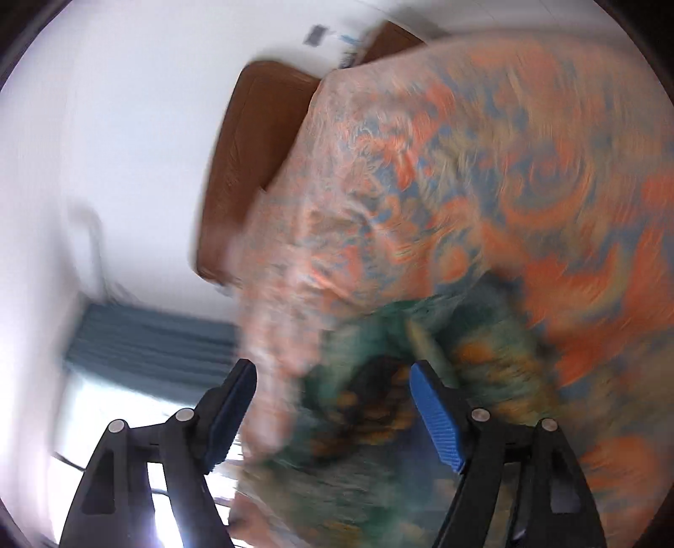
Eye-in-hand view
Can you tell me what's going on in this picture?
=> A tilted view past two black gripper fingers shows a crumpled green patterned cloth on a bed with an orange and blue patterned cover, near a bright window.
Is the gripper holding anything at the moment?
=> No, it doesn't appear to be holding anything
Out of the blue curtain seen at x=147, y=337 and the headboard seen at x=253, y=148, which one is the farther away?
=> the blue curtain
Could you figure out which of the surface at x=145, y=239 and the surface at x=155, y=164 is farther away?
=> the surface at x=145, y=239
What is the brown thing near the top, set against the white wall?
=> A headboard
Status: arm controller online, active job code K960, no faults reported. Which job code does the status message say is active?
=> The active job code is K960.
